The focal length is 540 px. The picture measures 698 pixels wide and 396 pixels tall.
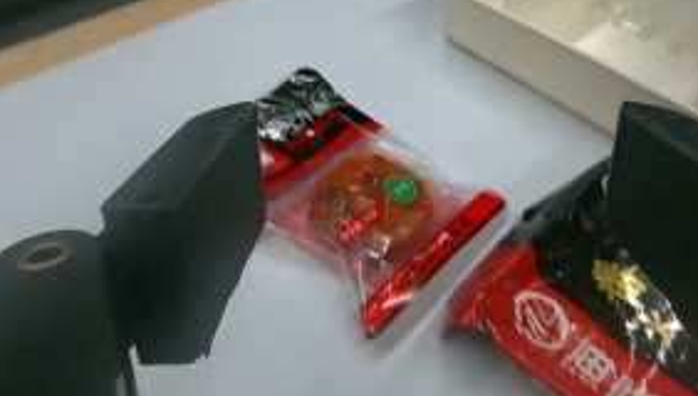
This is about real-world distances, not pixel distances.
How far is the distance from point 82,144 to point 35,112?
4.7 centimetres

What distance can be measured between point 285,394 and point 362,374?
3.3cm

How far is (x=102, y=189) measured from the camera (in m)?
0.306

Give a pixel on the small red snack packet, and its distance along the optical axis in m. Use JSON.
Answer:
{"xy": [374, 204], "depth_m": 0.267}

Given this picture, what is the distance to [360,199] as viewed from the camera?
0.271m

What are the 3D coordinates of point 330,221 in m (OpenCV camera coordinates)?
(-0.008, 0.011, 0.262)

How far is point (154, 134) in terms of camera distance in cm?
33.4

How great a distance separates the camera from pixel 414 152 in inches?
12.45

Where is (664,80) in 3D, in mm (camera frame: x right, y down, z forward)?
(227, -84, 361)

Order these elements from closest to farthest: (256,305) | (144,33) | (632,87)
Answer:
(256,305), (632,87), (144,33)

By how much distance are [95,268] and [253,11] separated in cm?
39.2

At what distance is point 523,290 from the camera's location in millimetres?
235

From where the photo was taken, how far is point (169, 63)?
380 millimetres

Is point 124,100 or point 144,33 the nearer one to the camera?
point 124,100

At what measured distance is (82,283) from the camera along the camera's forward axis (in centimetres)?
6.7

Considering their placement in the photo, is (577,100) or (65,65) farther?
(65,65)

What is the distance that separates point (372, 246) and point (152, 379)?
108mm

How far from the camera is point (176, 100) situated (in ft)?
1.162
